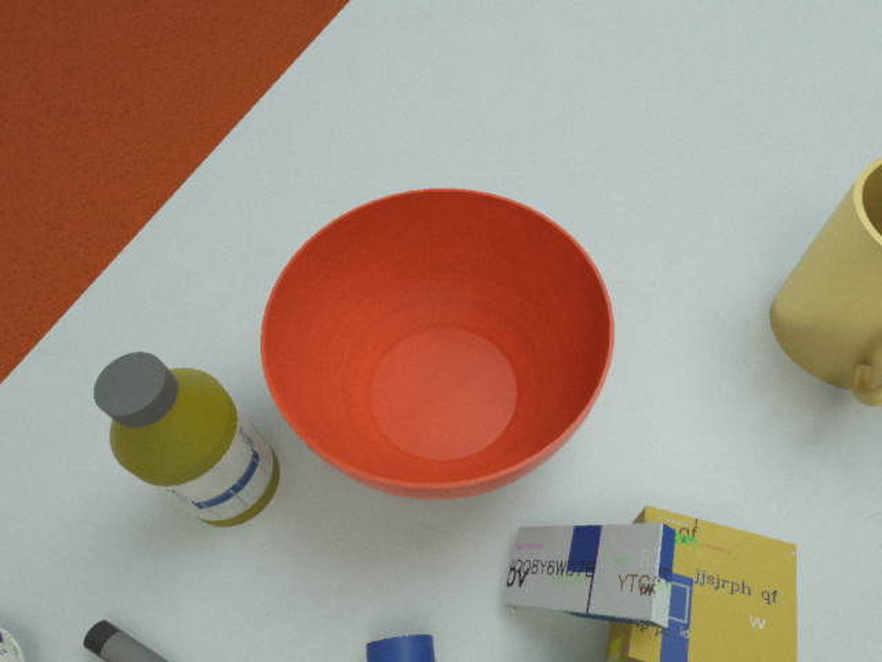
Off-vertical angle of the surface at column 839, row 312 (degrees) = 0
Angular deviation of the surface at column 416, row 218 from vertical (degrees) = 9
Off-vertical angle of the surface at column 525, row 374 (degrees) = 46
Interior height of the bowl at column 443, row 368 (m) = 0.085
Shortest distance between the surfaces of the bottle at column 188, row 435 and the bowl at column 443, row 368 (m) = 0.020
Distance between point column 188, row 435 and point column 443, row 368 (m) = 0.164
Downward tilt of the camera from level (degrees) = 58
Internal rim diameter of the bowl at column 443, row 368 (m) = 0.173
